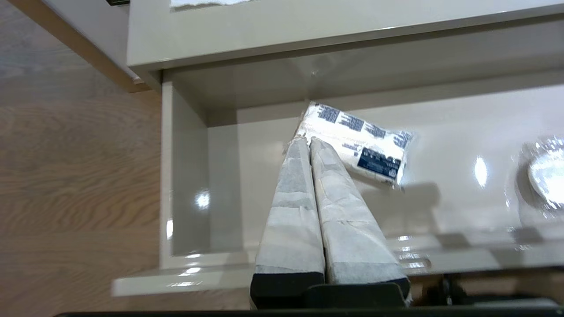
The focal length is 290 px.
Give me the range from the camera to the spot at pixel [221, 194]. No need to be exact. 54 centimetres
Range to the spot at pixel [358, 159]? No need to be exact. 48 centimetres
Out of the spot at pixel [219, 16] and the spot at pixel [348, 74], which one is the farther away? the spot at pixel [348, 74]
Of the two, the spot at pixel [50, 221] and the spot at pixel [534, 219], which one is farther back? the spot at pixel [50, 221]
